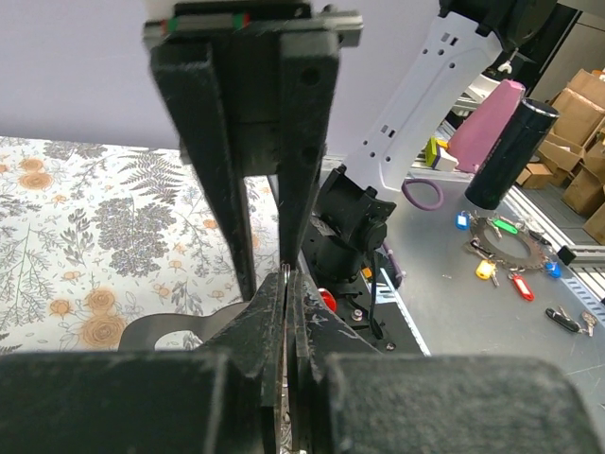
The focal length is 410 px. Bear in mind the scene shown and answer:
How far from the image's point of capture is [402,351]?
489 mm

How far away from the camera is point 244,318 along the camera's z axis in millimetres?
97

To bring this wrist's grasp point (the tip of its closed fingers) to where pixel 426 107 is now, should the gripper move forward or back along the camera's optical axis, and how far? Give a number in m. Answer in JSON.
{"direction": "forward", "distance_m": 0.270}

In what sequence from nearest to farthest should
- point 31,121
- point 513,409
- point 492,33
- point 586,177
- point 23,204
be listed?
point 513,409 < point 492,33 < point 23,204 < point 31,121 < point 586,177

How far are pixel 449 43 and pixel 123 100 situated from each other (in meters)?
0.507

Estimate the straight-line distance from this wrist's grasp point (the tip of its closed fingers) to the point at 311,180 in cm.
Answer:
4.5

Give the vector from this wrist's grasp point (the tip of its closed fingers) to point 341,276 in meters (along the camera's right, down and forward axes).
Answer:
(0.056, 0.045, 0.384)

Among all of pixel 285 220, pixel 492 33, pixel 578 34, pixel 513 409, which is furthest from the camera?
pixel 578 34

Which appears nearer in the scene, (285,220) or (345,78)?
(285,220)

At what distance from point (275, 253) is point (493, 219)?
0.459 metres

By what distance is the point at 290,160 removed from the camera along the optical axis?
16.5 centimetres

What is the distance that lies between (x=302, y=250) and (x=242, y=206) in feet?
1.314

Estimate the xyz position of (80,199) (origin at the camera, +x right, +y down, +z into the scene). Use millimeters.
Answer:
(-307, -38, 555)

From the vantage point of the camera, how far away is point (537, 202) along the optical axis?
114.80 inches

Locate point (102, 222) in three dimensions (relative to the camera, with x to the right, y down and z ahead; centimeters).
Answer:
(-26.4, -0.6, 53.0)

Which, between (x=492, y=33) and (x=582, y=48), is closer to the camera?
(x=492, y=33)

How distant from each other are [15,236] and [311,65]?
490 millimetres

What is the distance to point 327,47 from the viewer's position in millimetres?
137

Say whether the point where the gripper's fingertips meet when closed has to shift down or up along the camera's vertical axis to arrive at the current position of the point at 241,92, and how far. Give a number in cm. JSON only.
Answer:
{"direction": "up", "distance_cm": 7.1}

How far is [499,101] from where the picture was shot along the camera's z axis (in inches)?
34.16

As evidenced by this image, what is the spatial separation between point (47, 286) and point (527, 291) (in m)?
0.664

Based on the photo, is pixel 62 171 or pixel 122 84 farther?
pixel 122 84

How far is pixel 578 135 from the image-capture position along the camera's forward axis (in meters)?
3.194

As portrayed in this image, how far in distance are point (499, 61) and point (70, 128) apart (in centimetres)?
63.5

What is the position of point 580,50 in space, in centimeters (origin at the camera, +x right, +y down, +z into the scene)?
(250.4, -158.5, 366.6)

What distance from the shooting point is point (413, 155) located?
44.7 centimetres

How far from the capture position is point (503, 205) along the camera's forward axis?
842 mm
